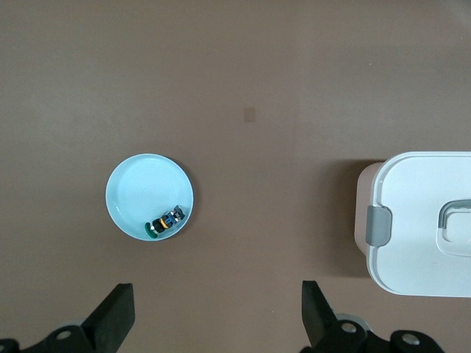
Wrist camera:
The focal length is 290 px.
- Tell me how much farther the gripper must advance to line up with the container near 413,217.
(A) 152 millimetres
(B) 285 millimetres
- (B) 285 millimetres
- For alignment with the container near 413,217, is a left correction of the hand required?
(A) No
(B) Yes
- (A) No
